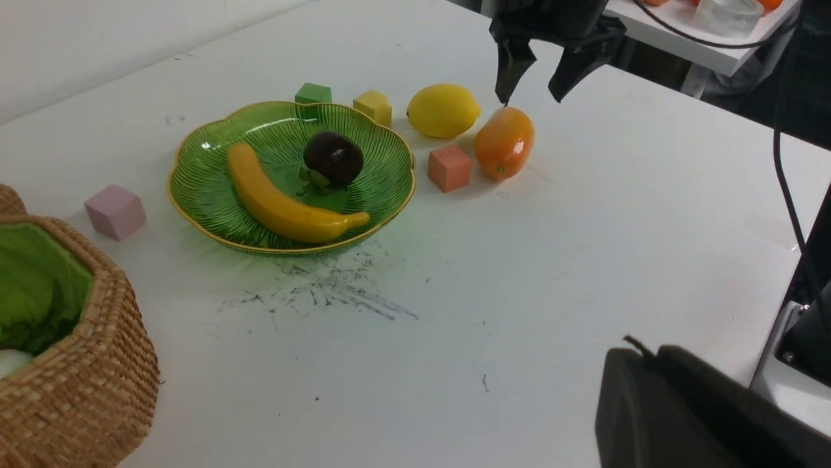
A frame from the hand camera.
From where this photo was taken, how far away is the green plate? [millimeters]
660
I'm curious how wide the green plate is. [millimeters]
240
